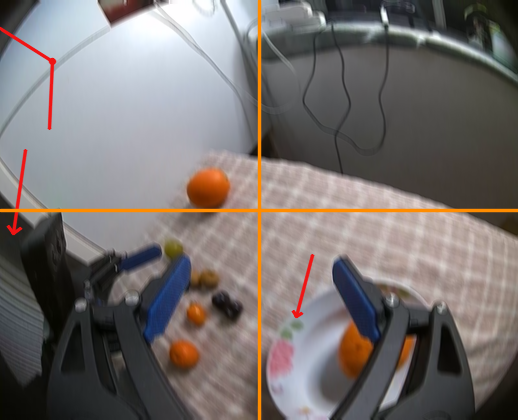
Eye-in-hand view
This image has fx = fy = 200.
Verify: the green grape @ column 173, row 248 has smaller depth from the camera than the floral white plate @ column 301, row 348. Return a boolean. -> False
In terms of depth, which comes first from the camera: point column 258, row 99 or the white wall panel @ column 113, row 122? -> That's the white wall panel @ column 113, row 122.
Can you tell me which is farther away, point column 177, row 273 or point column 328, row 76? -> Point column 328, row 76, it's more distant.
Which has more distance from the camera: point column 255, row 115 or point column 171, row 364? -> Point column 255, row 115 is further.
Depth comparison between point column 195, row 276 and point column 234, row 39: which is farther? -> Point column 234, row 39 is farther.
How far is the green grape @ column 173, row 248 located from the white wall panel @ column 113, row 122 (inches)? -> approx 10.3 in
